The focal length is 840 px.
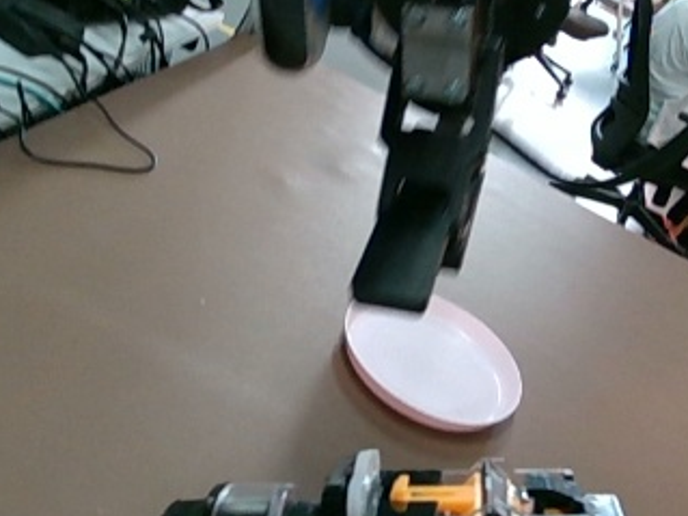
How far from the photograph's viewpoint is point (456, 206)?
38.5cm

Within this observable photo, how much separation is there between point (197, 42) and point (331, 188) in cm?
41.5

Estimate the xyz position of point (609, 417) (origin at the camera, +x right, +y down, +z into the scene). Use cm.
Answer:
(28.6, 17.2, 88.0)

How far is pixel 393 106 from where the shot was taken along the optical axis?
0.37 metres

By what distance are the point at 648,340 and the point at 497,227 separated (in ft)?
0.85

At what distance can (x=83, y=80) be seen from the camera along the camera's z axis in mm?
1046

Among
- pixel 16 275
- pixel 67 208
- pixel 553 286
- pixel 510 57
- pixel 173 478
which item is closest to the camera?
pixel 510 57

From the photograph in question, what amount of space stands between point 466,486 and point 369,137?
44.19 inches

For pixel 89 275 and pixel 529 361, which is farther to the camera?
pixel 529 361

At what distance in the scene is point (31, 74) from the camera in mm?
1008

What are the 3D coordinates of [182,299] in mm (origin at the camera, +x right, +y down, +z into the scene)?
(-142, 36, 773)

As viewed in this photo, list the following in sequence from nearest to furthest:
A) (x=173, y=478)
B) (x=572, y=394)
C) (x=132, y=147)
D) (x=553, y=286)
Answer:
(x=173, y=478), (x=572, y=394), (x=132, y=147), (x=553, y=286)

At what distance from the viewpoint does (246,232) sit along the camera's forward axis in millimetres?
903

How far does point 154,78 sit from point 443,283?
0.47 metres

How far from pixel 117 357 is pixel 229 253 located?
205mm

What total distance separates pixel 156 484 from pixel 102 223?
308 mm

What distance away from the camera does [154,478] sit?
60.1 cm

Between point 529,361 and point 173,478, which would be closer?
point 173,478

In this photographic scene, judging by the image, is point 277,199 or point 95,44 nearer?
point 277,199

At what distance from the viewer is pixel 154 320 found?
73.5 cm

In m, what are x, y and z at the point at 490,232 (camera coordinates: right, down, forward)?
(0.204, -0.036, 1.143)

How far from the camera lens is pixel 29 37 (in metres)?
1.04

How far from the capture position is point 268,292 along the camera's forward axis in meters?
0.83
